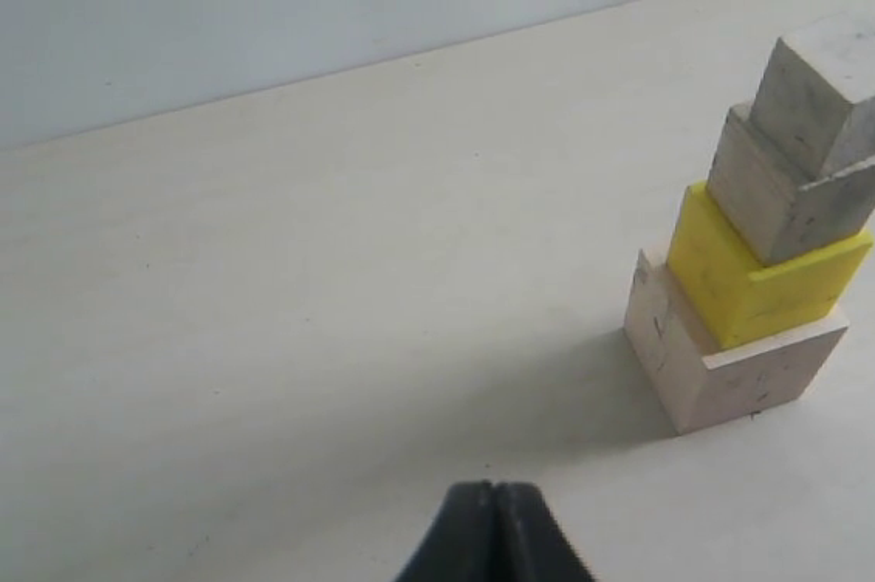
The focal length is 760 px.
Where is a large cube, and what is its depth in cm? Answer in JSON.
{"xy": [706, 386], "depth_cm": 38.6}
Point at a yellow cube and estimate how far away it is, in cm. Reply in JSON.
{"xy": [745, 301], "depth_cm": 34.0}
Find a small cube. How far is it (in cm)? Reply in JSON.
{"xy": [841, 89], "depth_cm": 25.7}
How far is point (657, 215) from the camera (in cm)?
52.8
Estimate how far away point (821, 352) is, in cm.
39.8
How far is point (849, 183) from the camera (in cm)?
29.4
